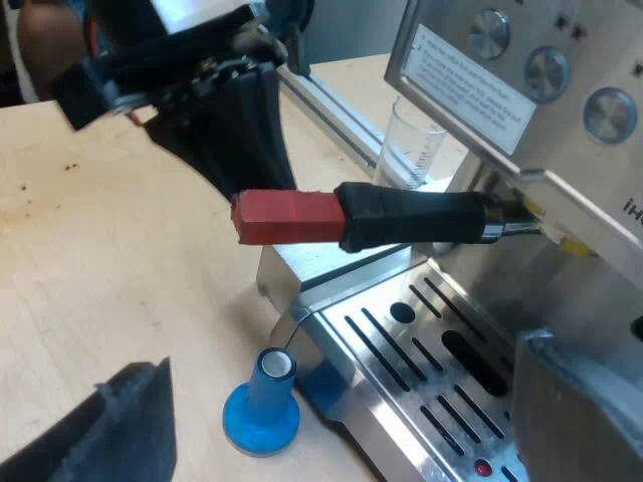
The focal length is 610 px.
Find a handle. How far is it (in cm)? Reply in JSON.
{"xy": [413, 216], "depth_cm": 27.7}
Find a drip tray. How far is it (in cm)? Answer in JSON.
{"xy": [431, 341], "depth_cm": 41.9}
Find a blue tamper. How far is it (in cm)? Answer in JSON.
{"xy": [263, 401], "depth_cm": 37.1}
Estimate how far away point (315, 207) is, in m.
0.267
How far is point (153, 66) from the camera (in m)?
0.240
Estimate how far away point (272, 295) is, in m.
0.479
